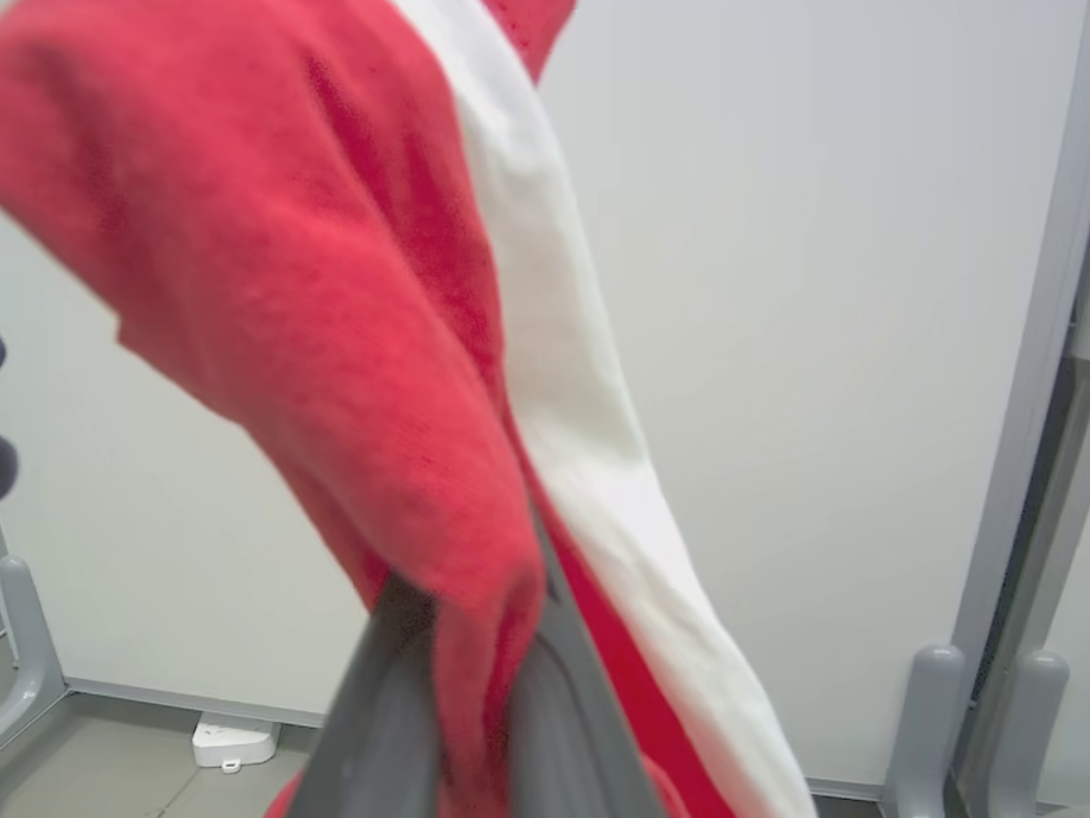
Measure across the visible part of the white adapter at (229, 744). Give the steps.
Physical size: about 9.8 cm
Endpoints: (192, 739), (275, 750)
Size in the image = sqrt((275 - 192)^2 + (750 - 739)^2) = 84 px
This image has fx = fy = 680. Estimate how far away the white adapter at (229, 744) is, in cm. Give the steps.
Distance from the camera = focal length * physical size / size in the image = 680 * 9.8 / 84 = 79.3 cm
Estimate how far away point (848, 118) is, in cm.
45.1
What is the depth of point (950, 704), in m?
0.58
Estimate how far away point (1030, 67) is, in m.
0.42
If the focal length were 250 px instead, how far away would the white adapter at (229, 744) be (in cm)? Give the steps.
Distance from the camera = focal length * physical size / size in the image = 250 * 9.8 / 84 = 29.2 cm
